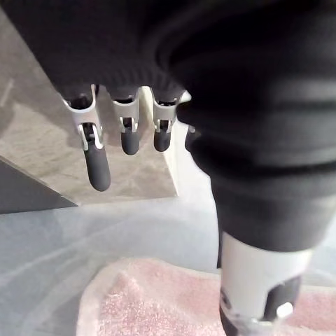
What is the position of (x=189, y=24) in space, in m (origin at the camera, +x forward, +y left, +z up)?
(0.056, -0.006, 0.037)

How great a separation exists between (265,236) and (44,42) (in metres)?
0.089

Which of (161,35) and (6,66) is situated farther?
(6,66)

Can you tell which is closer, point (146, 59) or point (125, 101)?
point (146, 59)

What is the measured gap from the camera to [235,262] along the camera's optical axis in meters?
0.077

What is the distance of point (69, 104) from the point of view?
0.320ft

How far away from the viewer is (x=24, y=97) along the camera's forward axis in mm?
121

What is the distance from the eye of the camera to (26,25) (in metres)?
0.057

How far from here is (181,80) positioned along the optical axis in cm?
6.7

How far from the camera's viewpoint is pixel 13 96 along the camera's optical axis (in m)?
0.120

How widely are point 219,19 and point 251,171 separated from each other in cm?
3.9

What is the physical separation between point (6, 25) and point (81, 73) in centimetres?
4.5

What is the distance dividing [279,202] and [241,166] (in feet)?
0.049

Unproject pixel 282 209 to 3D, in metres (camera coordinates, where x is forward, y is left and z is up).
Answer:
(0.063, -0.033, -0.012)

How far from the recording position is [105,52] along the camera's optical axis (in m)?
0.069

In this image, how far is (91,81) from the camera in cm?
8.2

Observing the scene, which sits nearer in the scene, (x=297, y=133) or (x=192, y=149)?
(x=297, y=133)
